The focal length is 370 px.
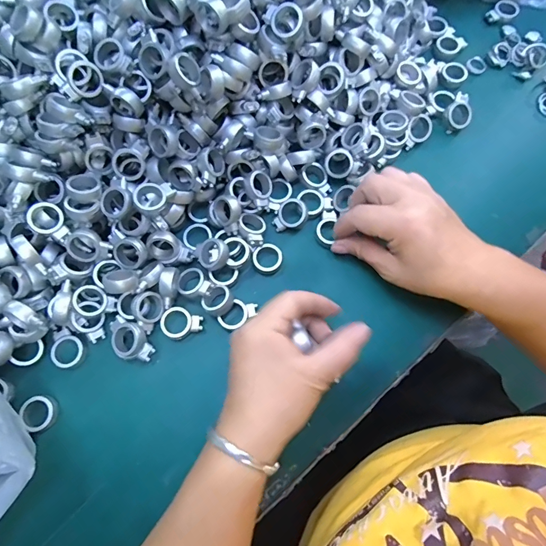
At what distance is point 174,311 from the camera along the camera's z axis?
0.314 meters

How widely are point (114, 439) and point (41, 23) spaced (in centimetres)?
32.3

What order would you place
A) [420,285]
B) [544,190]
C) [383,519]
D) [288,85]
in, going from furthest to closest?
1. [544,190]
2. [288,85]
3. [420,285]
4. [383,519]

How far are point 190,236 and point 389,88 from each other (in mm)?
234

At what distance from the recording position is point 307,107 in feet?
1.085

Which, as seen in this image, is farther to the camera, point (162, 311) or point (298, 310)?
point (162, 311)

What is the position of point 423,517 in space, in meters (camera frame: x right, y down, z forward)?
(0.086, 0.139, 0.217)

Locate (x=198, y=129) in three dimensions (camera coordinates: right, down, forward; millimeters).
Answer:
(-63, -123, 316)

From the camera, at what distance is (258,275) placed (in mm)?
331

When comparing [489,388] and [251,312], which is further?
[489,388]

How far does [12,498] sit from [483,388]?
0.414 meters

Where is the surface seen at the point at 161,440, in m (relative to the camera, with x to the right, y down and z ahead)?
(-0.088, 0.132, 0.296)

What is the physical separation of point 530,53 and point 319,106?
250 mm

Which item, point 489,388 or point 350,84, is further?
point 489,388

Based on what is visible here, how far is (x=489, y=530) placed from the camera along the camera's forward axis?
0.190m

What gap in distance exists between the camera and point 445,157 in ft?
1.214

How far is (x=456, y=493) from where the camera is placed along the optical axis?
0.713ft

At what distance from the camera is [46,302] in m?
0.298

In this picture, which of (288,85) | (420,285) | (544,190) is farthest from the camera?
(544,190)

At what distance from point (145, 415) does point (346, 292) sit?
0.646 ft

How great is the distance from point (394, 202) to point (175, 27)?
0.226 m

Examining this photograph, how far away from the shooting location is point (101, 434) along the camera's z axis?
0.297 meters

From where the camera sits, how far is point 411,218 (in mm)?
262
